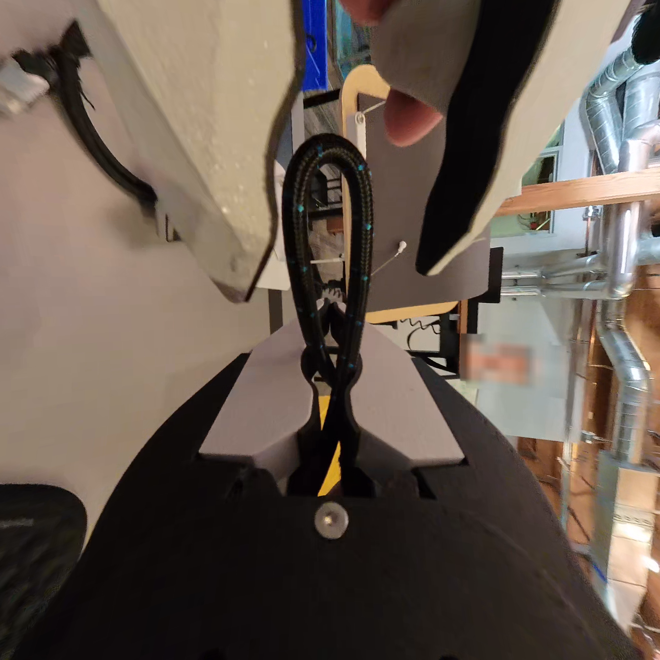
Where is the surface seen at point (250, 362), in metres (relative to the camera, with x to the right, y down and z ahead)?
(-0.026, 0.011, 0.091)

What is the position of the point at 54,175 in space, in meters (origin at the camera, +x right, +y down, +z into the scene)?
(-0.203, -0.114, 0.204)

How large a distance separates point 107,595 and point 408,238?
45.0 cm

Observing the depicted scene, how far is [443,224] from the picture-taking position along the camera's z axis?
0.249ft

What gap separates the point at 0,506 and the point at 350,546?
0.246m

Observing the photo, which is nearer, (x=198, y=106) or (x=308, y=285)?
(x=198, y=106)

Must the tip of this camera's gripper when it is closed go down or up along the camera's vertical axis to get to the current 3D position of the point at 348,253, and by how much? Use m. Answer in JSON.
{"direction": "up", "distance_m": 0.092}

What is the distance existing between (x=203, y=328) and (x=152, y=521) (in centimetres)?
31.5

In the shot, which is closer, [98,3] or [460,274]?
[98,3]

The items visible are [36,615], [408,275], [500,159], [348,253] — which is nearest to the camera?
[500,159]

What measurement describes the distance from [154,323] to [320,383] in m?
0.368

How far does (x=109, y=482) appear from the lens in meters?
0.240

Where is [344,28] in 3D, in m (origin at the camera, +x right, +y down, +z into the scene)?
(0.171, -3.444, 3.161)

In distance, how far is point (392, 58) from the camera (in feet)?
0.266

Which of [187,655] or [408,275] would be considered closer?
[187,655]

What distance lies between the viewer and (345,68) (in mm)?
3264

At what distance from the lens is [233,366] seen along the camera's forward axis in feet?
0.293

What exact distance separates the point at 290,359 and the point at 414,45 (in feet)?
0.313

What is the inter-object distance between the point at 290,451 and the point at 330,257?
3.022 meters

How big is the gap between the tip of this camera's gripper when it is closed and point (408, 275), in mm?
320

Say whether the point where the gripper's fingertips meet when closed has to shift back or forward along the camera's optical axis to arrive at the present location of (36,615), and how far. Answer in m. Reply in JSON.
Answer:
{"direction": "forward", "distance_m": 0.028}

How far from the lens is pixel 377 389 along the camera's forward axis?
82 mm

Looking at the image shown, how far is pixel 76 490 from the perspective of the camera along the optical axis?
8.56 inches

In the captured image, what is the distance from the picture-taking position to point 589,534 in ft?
12.895

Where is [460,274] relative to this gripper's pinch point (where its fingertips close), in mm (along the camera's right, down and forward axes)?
(234, -86, 346)

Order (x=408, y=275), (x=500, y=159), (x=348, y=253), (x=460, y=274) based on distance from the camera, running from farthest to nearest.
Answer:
(x=460, y=274) > (x=408, y=275) > (x=348, y=253) > (x=500, y=159)

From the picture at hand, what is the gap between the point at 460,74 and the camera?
0.068 meters
